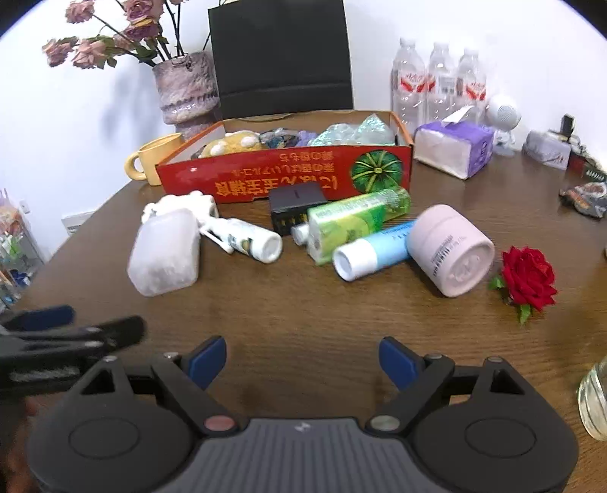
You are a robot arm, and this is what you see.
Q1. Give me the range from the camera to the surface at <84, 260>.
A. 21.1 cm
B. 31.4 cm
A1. B

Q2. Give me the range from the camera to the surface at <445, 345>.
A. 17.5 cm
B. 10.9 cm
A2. A

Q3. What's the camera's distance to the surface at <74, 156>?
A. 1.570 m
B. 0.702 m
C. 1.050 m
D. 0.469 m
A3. B

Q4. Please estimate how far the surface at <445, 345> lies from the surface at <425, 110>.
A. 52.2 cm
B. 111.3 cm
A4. A

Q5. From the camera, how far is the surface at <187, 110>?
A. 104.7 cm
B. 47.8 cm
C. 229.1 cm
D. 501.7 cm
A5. B

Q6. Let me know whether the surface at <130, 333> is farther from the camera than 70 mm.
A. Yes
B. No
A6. A

